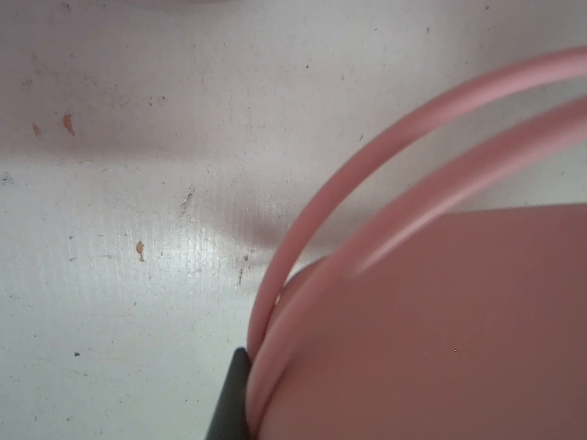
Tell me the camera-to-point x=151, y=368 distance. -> 17.9cm
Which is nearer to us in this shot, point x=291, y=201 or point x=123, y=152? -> point x=123, y=152
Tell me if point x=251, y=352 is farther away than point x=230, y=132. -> nope
